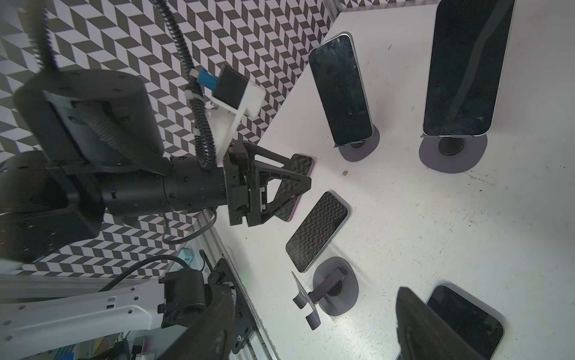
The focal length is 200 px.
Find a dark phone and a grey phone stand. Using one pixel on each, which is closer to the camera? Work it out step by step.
Dark phone: pixel (470, 40), depth ≈ 22.2 cm
Grey phone stand: pixel (334, 293), depth ≈ 33.0 cm
Comparison: 22.2 < 33.0
Closer to the camera: dark phone
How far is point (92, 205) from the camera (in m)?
0.185
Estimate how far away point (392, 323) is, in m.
0.280
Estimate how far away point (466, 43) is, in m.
0.225
